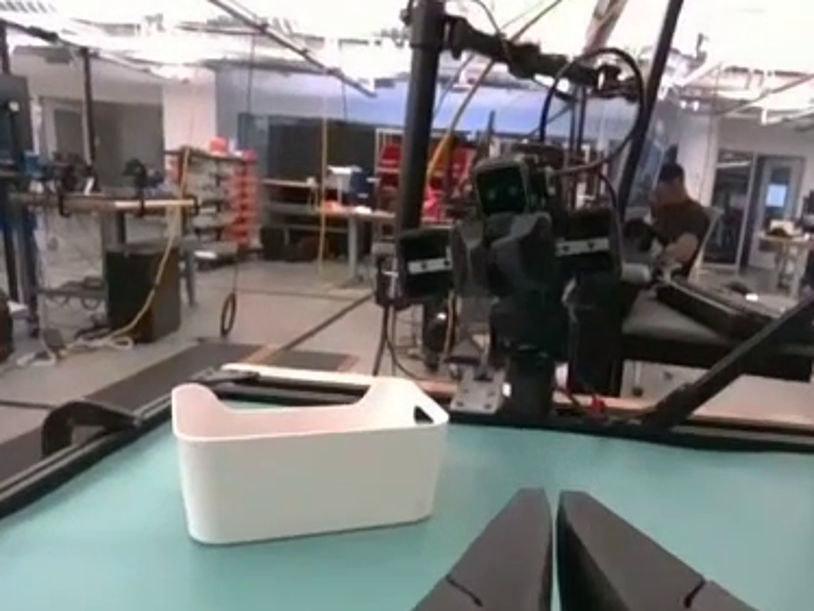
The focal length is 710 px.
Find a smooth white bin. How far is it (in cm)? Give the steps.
Position in the image: (294, 472)
Edges: (180, 466), (443, 447)
Apparent size = √((443 − 180)² + (466 − 447)²) = 264 px
Real size ≈ 17.0 cm
Distance = focal length × real size ÷ apparent size = 710 × 17.0 ÷ 264 = 45.7 cm
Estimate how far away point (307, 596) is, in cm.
39.2
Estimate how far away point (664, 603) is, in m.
0.069
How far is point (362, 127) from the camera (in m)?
4.241
